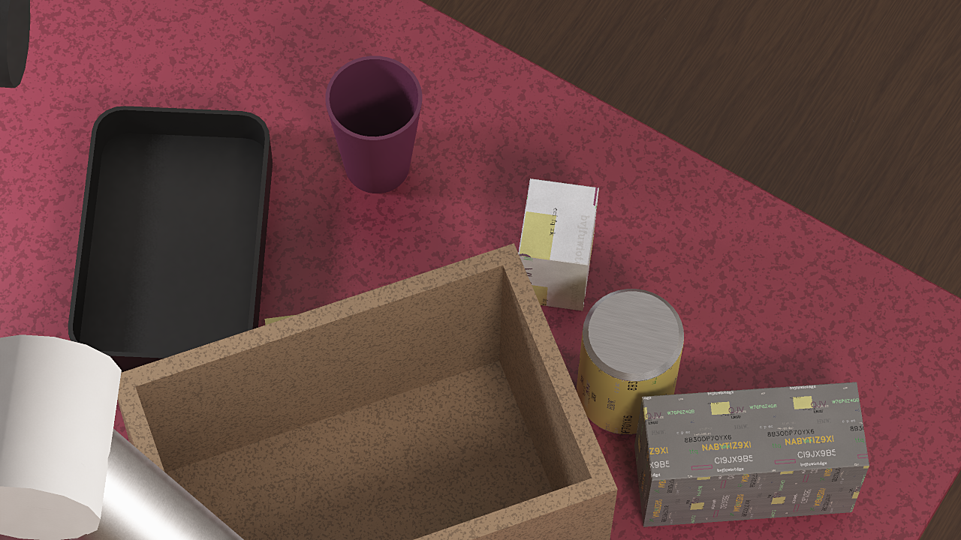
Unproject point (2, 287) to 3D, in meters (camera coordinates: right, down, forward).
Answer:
(-0.371, 0.014, 2.096)

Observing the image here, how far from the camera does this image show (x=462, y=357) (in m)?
2.039

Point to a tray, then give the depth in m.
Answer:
(170, 232), 2.115 m

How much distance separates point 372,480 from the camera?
202.6cm

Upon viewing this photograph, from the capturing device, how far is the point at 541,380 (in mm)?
1918

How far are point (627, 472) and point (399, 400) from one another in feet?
0.594

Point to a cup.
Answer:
(375,112)

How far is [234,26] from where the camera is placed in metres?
2.201

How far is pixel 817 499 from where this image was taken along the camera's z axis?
1991mm

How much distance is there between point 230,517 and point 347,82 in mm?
345

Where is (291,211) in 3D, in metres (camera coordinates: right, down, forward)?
(-0.149, -0.046, 2.128)

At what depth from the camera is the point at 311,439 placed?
204.0cm

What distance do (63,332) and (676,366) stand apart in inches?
18.77

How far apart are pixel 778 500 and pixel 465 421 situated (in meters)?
0.244

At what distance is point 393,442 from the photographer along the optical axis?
204.0 cm

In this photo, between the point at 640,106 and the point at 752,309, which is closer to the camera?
the point at 752,309

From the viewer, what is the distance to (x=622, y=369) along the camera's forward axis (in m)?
1.951

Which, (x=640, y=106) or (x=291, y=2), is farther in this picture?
(x=640, y=106)
